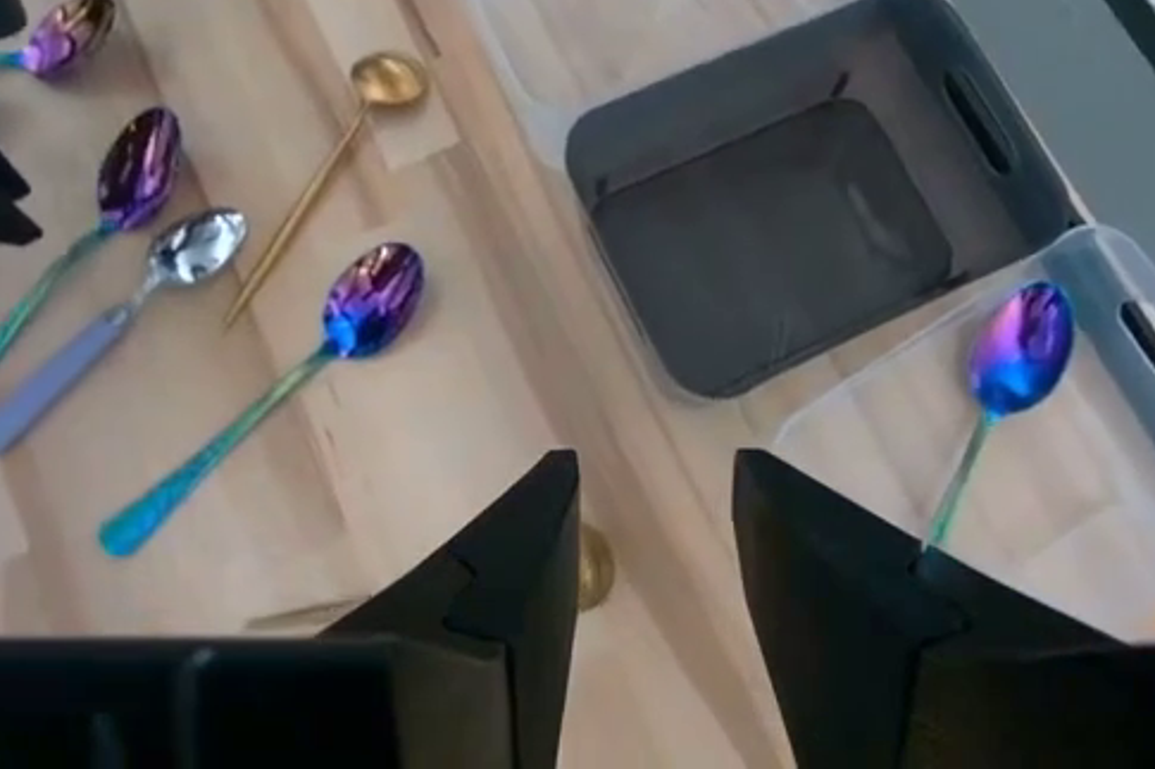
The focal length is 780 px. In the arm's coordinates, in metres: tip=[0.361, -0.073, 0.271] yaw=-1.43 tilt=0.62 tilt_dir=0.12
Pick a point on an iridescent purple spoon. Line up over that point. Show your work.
Iridescent purple spoon: pixel (375, 291)
Where the gripper would land: (607, 526)
Error right in the image ≈ -0.112 m
Error up in the image ≈ 0.109 m
Image right, in the arm's axes = (cos(yaw), sin(yaw)) = (cos(-1.43), sin(-1.43)) = (0.140, -0.990)
Image up, in the arm's axes = (-sin(yaw), cos(yaw)) = (0.990, 0.140)
Move = error right × image right + error up × image up = -0.112 × (0.140, -0.990) + 0.109 × (0.990, 0.140) = (0.092, 0.126) m
Target = tip + move = (0.361, -0.073) + (0.092, 0.126) = (0.453, 0.053) m
Distance to move = √(0.092² + 0.126²) = 0.156 m
Lined up before moving (within 0.02 m)? 0.156 ≥ 0.02, so no
